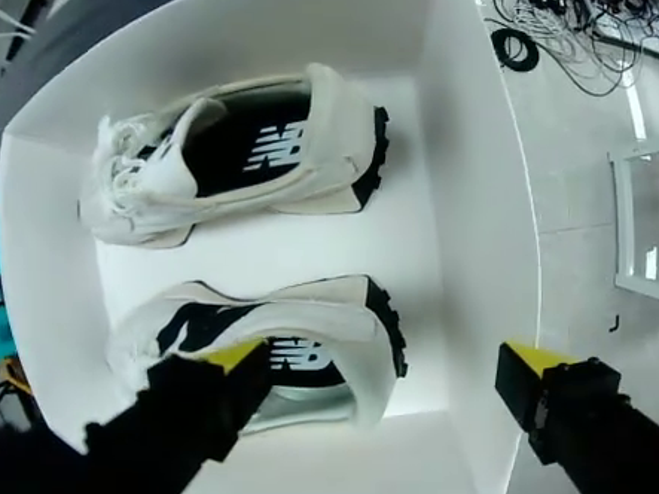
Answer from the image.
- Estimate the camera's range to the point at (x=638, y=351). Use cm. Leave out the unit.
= 86.0
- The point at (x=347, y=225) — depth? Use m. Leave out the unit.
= 0.243
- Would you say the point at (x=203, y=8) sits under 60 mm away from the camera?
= no
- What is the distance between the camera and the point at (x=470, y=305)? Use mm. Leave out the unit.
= 171
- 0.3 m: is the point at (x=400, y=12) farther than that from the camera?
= no
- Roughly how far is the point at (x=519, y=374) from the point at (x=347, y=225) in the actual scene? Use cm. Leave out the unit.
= 18.0
